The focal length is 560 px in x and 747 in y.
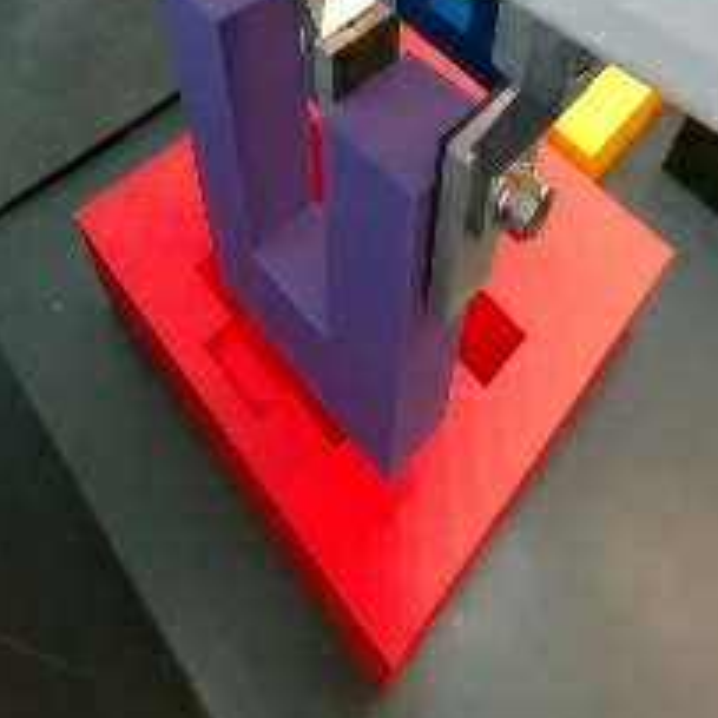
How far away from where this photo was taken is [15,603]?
180 millimetres

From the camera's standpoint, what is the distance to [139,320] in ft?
0.914

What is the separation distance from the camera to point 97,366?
0.312 m

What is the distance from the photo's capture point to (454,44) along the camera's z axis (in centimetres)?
41.7

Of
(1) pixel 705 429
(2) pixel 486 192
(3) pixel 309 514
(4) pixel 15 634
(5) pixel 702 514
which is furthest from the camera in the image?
(1) pixel 705 429

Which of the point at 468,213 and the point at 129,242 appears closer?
the point at 468,213

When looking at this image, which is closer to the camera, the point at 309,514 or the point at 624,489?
the point at 309,514

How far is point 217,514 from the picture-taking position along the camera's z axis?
0.281 meters

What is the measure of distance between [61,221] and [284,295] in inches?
9.44

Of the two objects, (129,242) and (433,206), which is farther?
(129,242)

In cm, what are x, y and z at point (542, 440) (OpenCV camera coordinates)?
(8.3, 2.7, 24.8)

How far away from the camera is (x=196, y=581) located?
0.873 ft

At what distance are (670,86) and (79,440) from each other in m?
0.298

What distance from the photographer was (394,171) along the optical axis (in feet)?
0.387

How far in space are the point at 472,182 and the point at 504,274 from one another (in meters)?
0.185

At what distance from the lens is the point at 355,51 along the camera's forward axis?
0.128m

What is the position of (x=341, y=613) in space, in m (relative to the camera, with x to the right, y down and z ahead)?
(-0.007, 0.079, 0.230)

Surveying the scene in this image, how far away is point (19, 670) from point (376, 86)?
0.514ft

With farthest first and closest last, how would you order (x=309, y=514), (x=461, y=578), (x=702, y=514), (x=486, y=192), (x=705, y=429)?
(x=705, y=429)
(x=702, y=514)
(x=461, y=578)
(x=309, y=514)
(x=486, y=192)

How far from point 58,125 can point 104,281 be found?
4.52 inches

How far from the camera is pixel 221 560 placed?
271 mm

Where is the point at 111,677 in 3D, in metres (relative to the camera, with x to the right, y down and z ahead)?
(-0.089, 0.086, 0.200)

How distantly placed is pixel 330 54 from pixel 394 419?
0.079 meters
